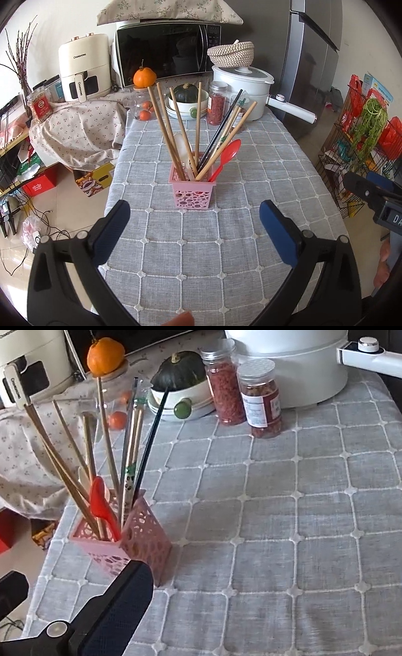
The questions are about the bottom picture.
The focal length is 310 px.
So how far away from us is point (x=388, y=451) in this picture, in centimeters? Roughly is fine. Approximately 39cm
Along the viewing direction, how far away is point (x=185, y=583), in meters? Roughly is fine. Approximately 0.36m
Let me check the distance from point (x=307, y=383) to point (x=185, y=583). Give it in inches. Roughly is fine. Approximately 14in
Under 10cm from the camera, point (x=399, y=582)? No
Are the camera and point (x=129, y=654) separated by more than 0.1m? Yes
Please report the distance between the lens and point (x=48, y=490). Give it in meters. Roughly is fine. Approximately 0.80m
